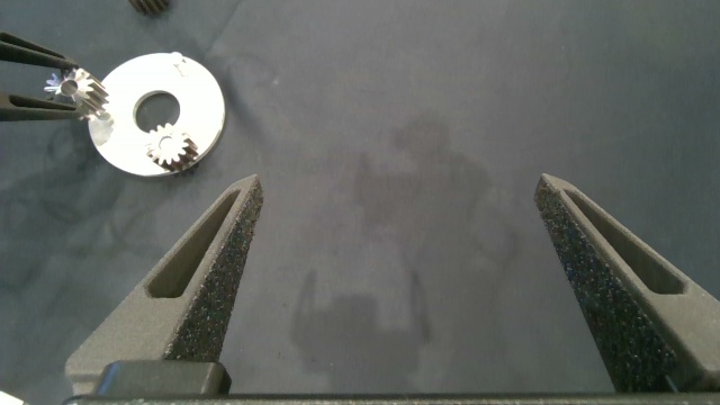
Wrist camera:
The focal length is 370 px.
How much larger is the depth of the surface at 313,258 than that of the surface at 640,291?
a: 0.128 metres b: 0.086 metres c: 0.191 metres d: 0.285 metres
d: 0.285 metres
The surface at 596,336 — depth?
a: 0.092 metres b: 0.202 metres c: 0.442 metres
a: 0.092 metres
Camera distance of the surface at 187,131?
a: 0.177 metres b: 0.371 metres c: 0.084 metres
b: 0.371 metres
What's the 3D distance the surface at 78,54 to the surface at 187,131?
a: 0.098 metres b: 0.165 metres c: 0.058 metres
b: 0.165 metres
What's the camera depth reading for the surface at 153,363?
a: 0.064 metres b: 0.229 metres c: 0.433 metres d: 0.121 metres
a: 0.064 metres
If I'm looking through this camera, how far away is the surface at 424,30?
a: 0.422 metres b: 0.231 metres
a: 0.422 metres
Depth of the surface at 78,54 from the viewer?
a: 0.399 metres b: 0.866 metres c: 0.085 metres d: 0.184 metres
a: 0.399 metres
